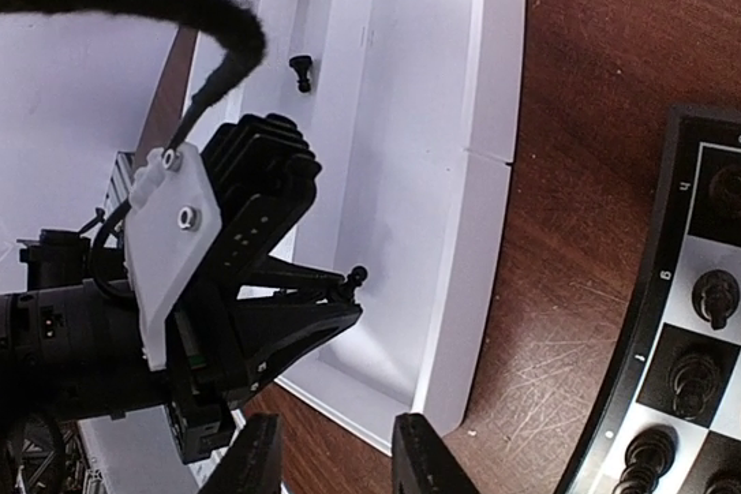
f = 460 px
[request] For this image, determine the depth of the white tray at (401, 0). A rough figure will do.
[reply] 25 centimetres
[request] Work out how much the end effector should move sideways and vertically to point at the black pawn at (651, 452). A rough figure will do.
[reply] right 11 centimetres and down 5 centimetres
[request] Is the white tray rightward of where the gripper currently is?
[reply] yes
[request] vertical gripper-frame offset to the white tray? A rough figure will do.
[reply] up 9 centimetres
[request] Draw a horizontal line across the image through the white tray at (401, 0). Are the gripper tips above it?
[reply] no
